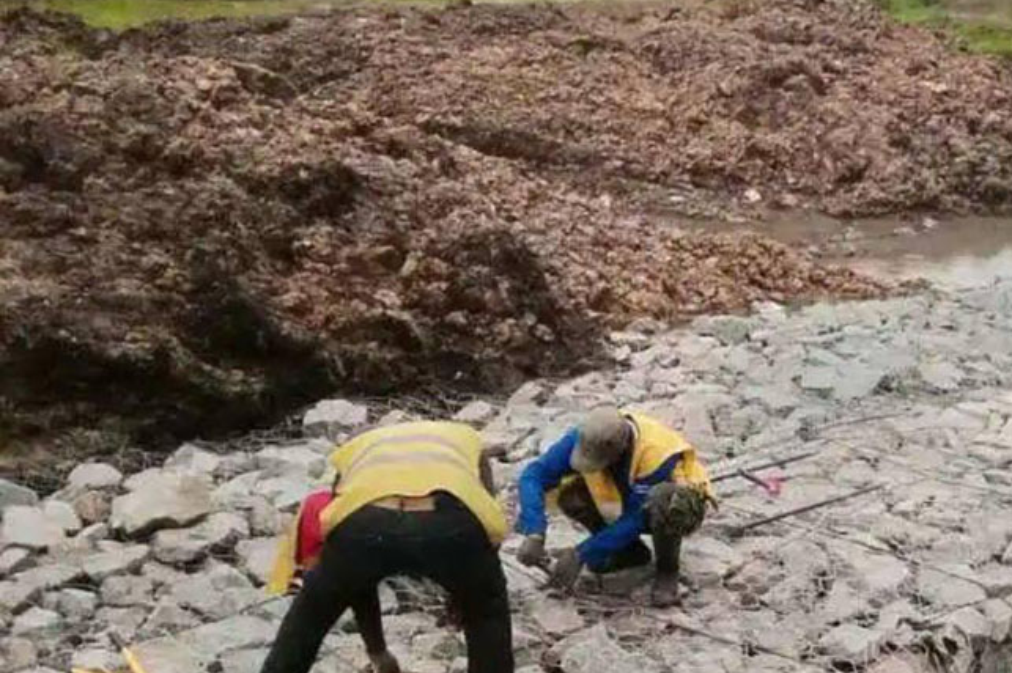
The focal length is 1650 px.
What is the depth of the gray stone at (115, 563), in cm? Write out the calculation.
Edge pixels: (82, 570), (149, 549)
True size ≈ 30.9 cm
Size in pixels = sqrt((149 - 82)^2 + (570 - 549)^2) = 70 px
Depth = focal length * true size / size in pixels = 1650 * 30.9 / 70 = 728.4 cm
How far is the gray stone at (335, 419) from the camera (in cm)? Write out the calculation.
Edge pixels: (301, 419), (370, 419)
True size ≈ 40.2 cm
Size in pixels = 370 - 301 = 69 px
Depth = focal length * true size / size in pixels = 1650 * 40.2 / 69 = 961.3 cm
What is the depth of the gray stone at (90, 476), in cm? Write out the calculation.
Edge pixels: (65, 480), (123, 477)
True size ≈ 29.5 cm
Size in pixels = sqrt((123 - 65)^2 + (480 - 477)^2) = 58 px
Depth = focal length * true size / size in pixels = 1650 * 29.5 / 58 = 839.2 cm
